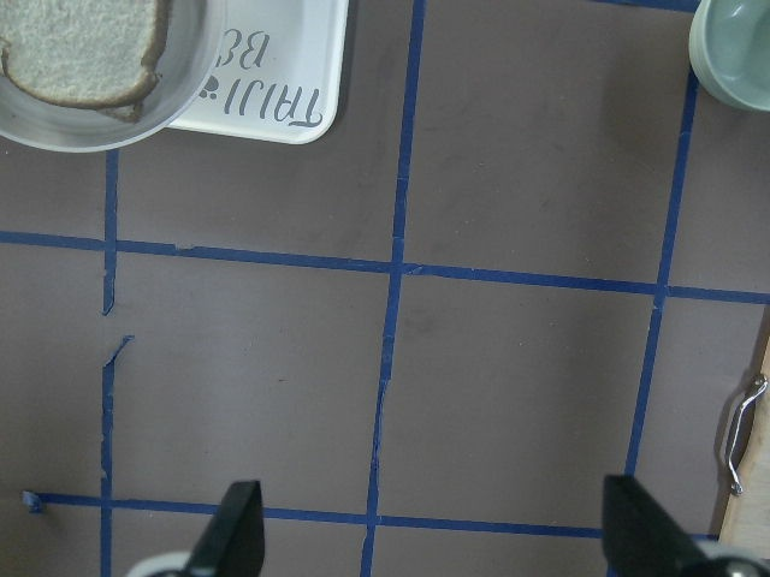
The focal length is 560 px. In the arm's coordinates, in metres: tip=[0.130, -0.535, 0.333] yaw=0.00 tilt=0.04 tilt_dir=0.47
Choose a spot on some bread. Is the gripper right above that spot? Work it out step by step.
Bread: pixel (73, 53)
Spot straight below the gripper: (389, 317)
Gap right in the image ≈ -0.194 m
Gap up in the image ≈ 0.190 m
Image right, in the arm's axes = (cos(yaw), sin(yaw)) = (cos(0.00), sin(0.00)) = (1.000, 0.000)
Image up, in the arm's axes = (-sin(yaw), cos(yaw)) = (0.000, 1.000)
Move = gap right * image right + gap up * image up = -0.194 * (1.000, 0.000) + 0.190 * (0.000, 1.000) = (-0.194, 0.190) m
Target = tip + move = (0.130, -0.535) + (-0.194, 0.190) = (-0.064, -0.345) m
Distance to move = sqrt((-0.194)^2 + 0.190^2) = 0.272 m
Lined up (within 0.02 m)? 0.272 >= 0.02, so no
